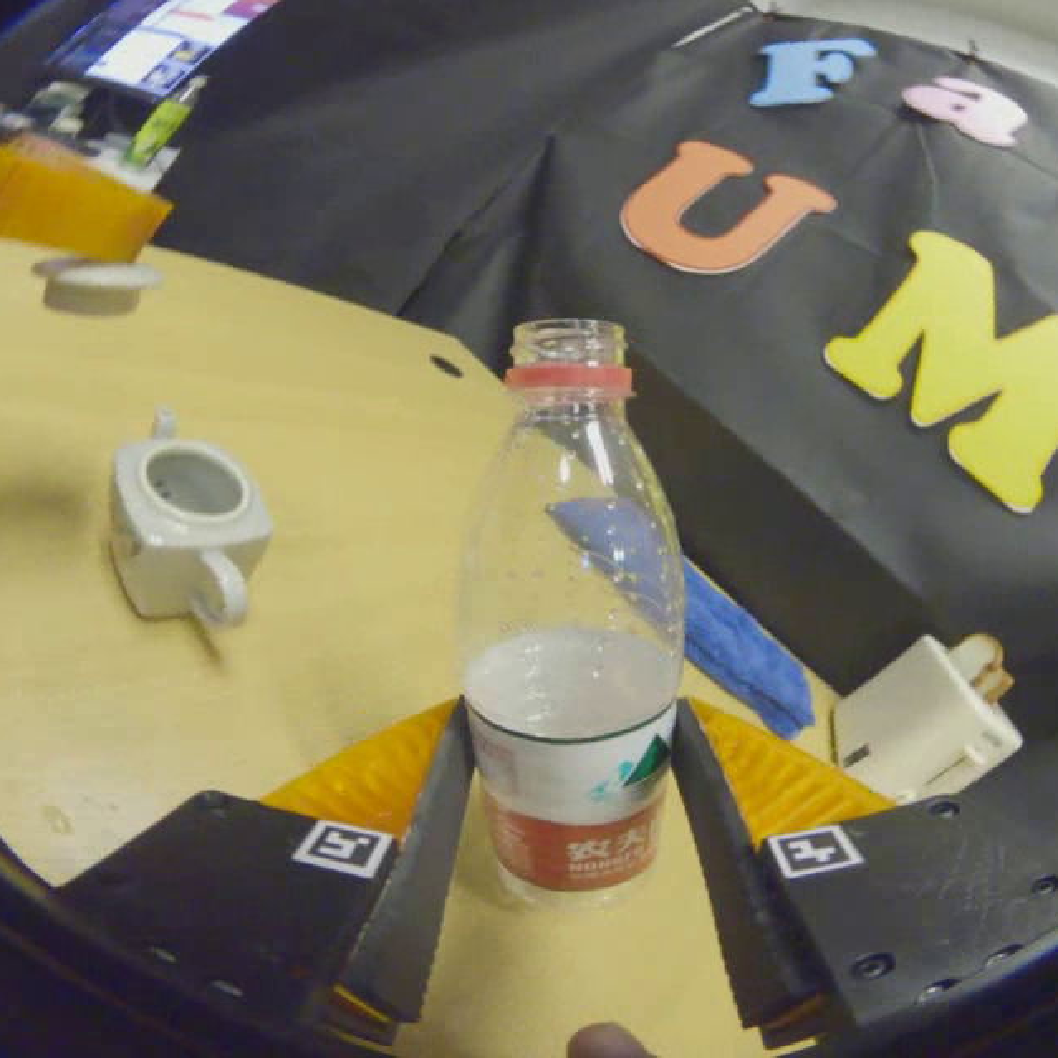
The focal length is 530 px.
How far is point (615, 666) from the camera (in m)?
0.107
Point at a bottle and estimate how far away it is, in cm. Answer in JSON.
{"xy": [573, 600], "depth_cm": 10.6}
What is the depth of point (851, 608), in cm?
59.6
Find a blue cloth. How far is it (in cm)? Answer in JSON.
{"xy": [735, 654], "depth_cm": 48.7}
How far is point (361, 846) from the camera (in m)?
0.059
